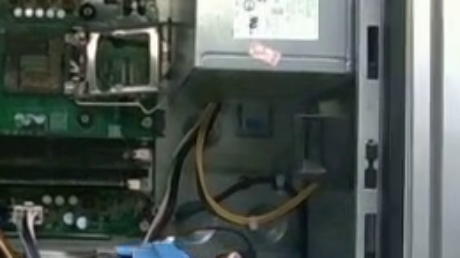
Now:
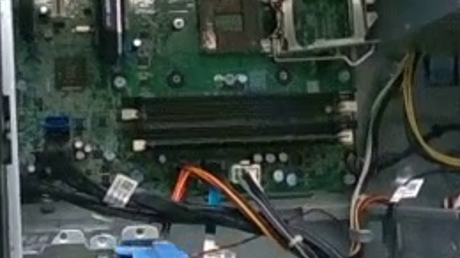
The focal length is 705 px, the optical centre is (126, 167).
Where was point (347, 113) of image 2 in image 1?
[139, 161]
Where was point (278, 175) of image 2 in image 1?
[68, 218]
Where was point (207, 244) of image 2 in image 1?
out of view
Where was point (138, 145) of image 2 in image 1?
out of view
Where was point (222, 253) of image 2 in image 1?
out of view
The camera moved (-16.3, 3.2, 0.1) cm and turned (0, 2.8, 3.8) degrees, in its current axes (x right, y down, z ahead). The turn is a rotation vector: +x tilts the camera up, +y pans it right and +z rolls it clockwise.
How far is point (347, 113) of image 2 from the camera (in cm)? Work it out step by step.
Same point in image 1: (139, 161)
Lens distortion: small
Without the rotation = (139, 161) rotated by (0, -2.8, -3.8) degrees = (104, 161)
Shift in x = 104 - 347 = -243 px
Pixels from centre = 104 - 126 = -22 px
Depth = (focal length * move right - pixels from centre * move ahead) / shift = (705 * (-16.3) - (-22) * 0.1) / (-243) = (-11491.5 - (-2.2)) / (-243) = -11489.3 / (-243) = 47.3 cm
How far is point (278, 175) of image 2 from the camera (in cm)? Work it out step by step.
Same point in image 1: (68, 218)
Lens distortion: small
Without the rotation = (68, 218) rotated by (0, -2.8, -3.8) degrees = (37, 223)
Shift in x = 37 - 278 = -241 px
Pixels from centre = 37 - 126 = -89 px
Depth = (focal length * move right - pixels from centre * move ahead) / shift = (705 * (-16.3) - (-89) * 0.1) / (-241) = (-11491.5 - (-8.9)) / (-241) = -11482.6 / (-241) = 47.6 cm
